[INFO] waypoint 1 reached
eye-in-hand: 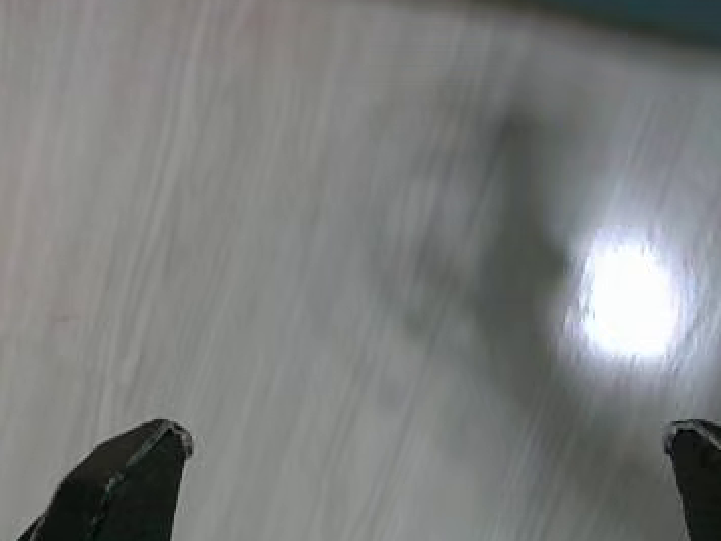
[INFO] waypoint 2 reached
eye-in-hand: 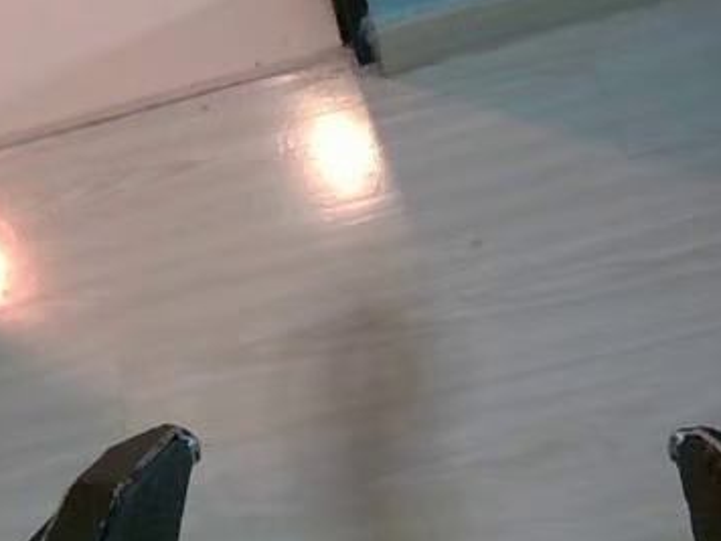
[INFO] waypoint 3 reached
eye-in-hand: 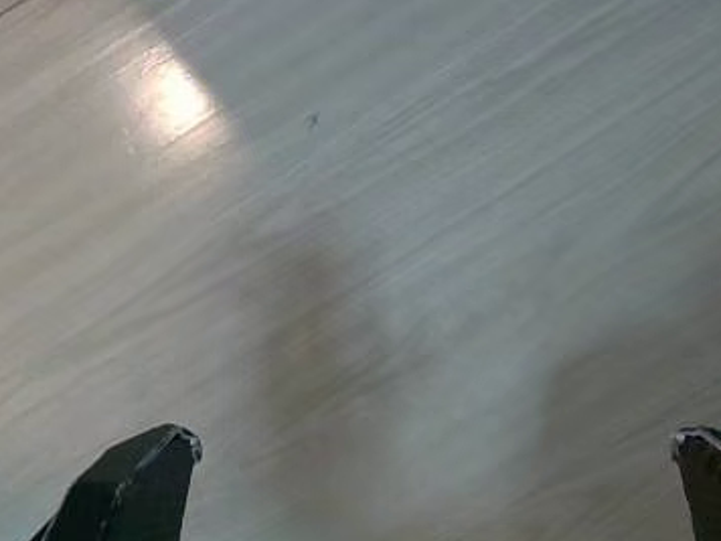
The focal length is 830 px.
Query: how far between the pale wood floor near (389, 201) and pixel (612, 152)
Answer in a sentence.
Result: The 3D distance between the pale wood floor near (389, 201) and pixel (612, 152) comes to 15.4 cm.
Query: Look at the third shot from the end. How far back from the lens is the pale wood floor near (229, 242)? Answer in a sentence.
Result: The z-distance from the camera to the pale wood floor near (229, 242) is 54.8 cm.
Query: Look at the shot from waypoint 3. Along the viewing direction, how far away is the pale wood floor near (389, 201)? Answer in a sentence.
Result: The pale wood floor near (389, 201) has a depth from the camera of 57.8 cm.
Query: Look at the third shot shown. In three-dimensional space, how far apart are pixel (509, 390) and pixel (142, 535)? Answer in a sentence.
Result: The real-world distance between pixel (509, 390) and pixel (142, 535) is approximately 45.1 cm.
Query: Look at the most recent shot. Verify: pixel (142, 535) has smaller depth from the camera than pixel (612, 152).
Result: Yes
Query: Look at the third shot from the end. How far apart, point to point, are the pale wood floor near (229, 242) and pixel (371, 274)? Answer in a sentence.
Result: The 3D distance between the pale wood floor near (229, 242) and pixel (371, 274) comes to 9.8 cm.
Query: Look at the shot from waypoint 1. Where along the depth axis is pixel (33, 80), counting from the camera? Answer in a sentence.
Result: The depth of pixel (33, 80) is 59.3 cm.
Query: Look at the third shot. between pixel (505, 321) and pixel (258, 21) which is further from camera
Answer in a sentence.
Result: Of pixel (505, 321) and pixel (258, 21), the camera is farther from pixel (258, 21).
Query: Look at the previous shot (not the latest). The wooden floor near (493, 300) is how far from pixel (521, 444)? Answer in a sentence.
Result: Measured point to point, pixel (521, 444) and the wooden floor near (493, 300) are 13.6 cm apart.
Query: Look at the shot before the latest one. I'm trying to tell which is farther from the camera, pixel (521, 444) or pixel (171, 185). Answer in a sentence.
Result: Ranking pixel (521, 444) and pixel (171, 185) by depth, the farther comes out as pixel (171, 185).
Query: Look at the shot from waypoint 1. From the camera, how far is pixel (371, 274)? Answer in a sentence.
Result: Pixel (371, 274) lies at roughly 52.7 cm from the camera.
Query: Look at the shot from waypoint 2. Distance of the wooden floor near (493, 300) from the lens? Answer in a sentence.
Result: The camera is separated from the wooden floor near (493, 300) by 73.4 cm.
